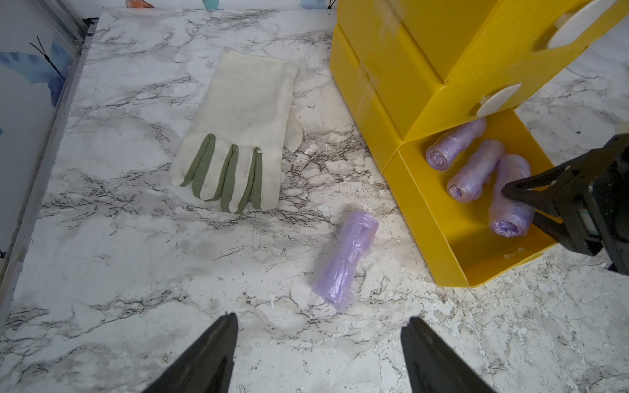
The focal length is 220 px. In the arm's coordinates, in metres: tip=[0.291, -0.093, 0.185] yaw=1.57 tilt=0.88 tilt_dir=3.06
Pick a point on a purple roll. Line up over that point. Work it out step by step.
Purple roll: at (357, 235)
Where the gripper would land: (303, 310)
Offset right in the image ≈ 0.059 m
Offset up in the image ≈ 0.074 m
Image right, in the arm's axes = (cos(yaw), sin(yaw)) = (cos(1.57), sin(1.57)) = (0.001, 1.000)
Image up, in the arm's axes = (-sin(yaw), cos(yaw)) = (-1.000, 0.001)
Move = offset right * image right + offset up * image up = 0.059 * (0.001, 1.000) + 0.074 * (-1.000, 0.001) = (-0.074, 0.059) m
Goal = tip + move = (0.291, -0.093) + (-0.074, 0.059) = (0.217, -0.034) m
Distance to move = sqrt((-0.074)^2 + 0.059^2) = 0.095 m
Lined up already (within 0.02 m)? 0.095 >= 0.02, so no
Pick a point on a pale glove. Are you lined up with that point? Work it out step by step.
Pale glove: at (228, 157)
Where the gripper would land: (303, 310)
Offset right in the image ≈ -0.107 m
Offset up in the image ≈ 0.179 m
Image right, in the arm's axes = (cos(yaw), sin(yaw)) = (cos(1.57), sin(1.57)) = (0.001, 1.000)
Image up, in the arm's axes = (-sin(yaw), cos(yaw)) = (-1.000, 0.001)
Move = offset right * image right + offset up * image up = -0.107 * (0.001, 1.000) + 0.179 * (-1.000, 0.001) = (-0.179, -0.107) m
Goal = tip + move = (0.291, -0.093) + (-0.179, -0.107) = (0.112, -0.200) m
Distance to move = sqrt((-0.179)^2 + (-0.107)^2) = 0.209 m
Lined up (within 0.02 m)? 0.209 >= 0.02, so no
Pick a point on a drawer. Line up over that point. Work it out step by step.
Drawer: at (475, 37)
Where the gripper would land: (303, 310)
Offset right in the image ≈ 0.104 m
Offset up in the image ≈ 0.159 m
Image right, in the arm's axes = (cos(yaw), sin(yaw)) = (cos(1.57), sin(1.57)) = (0.001, 1.000)
Image up, in the arm's axes = (-sin(yaw), cos(yaw)) = (-1.000, 0.001)
Move = offset right * image right + offset up * image up = 0.104 * (0.001, 1.000) + 0.159 * (-1.000, 0.001) = (-0.159, 0.104) m
Goal = tip + move = (0.291, -0.093) + (-0.159, 0.104) = (0.132, 0.011) m
Distance to move = sqrt((-0.159)^2 + 0.104^2) = 0.190 m
Lined up already (within 0.02 m)? 0.190 >= 0.02, so no
